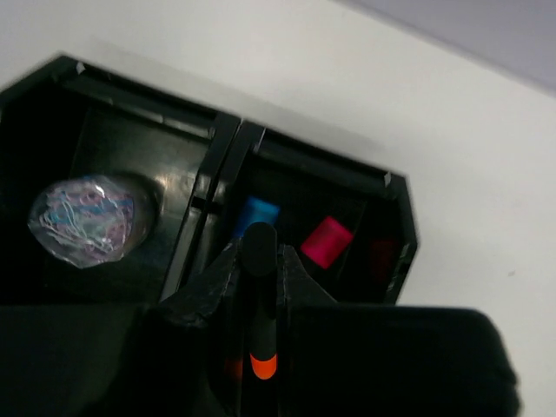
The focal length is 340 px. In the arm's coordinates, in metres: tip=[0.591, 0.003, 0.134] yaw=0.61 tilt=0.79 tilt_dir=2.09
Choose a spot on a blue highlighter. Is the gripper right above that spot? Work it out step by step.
Blue highlighter: at (257, 210)
Going straight down, the gripper lands at: (264, 249)
Gap right in the picture ~ 0.000 m
Gap up in the picture ~ 0.009 m
Picture right, in the arm's axes = (cos(yaw), sin(yaw)) = (cos(0.61), sin(0.61)) = (0.820, 0.573)
Picture up, in the arm's axes = (-sin(yaw), cos(yaw)) = (-0.573, 0.820)
Move = gap right * picture right + gap up * picture up = 0.000 * (0.820, 0.573) + 0.009 * (-0.573, 0.820) = (-0.005, 0.007) m
New position = tip + move = (0.591, 0.003) + (-0.005, 0.007) = (0.586, 0.010) m
Distance to move = sqrt((-0.005)**2 + 0.007**2) = 0.009 m
Lined up (within 0.02 m)? 0.009 < 0.02, so yes
